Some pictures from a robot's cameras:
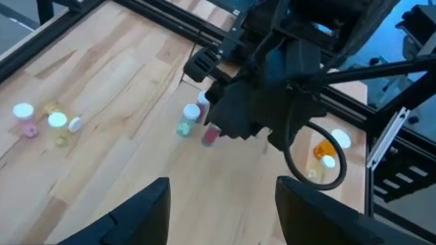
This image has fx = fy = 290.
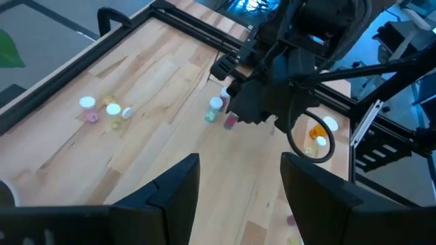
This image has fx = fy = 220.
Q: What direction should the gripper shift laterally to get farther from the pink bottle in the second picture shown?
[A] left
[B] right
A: [B] right
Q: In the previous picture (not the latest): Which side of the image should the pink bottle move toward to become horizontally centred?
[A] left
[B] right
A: [B] right
